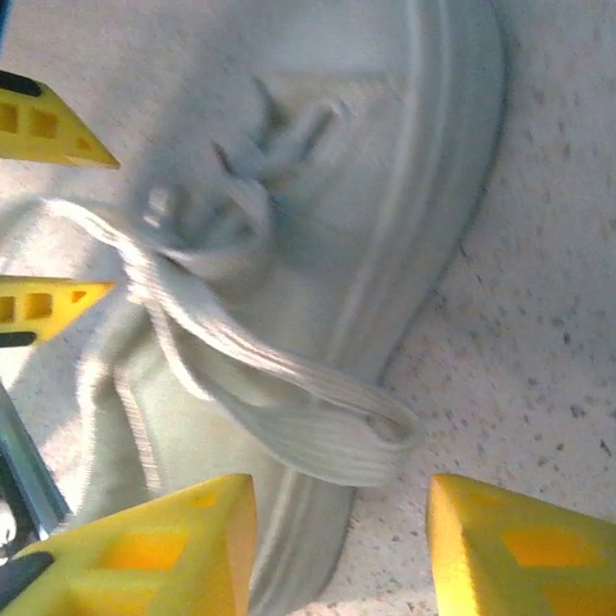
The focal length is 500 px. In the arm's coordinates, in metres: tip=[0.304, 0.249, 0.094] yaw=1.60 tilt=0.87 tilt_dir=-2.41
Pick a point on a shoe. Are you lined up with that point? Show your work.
Shoe: pixel (281, 279)
Spot straight below the gripper: (499, 454)
Error right in the image: about -0.038 m
Error up in the image: about 0.052 m
Image right, in the arm's axes = (cos(yaw), sin(yaw)) = (cos(1.60), sin(1.60)) = (-0.029, 1.000)
Image up, in the arm's axes = (-sin(yaw), cos(yaw)) = (-1.000, -0.029)
Move = error right * image right + error up * image up = -0.038 * (-0.029, 1.000) + 0.052 * (-1.000, -0.029) = (-0.051, -0.040) m
Goal = tip + move = (0.304, 0.249) + (-0.051, -0.040) = (0.253, 0.209) m
Distance to move = sqrt((-0.051)^2 + (-0.040)^2) = 0.065 m
Lined up (within 0.02 m)? 0.065 >= 0.02, so no
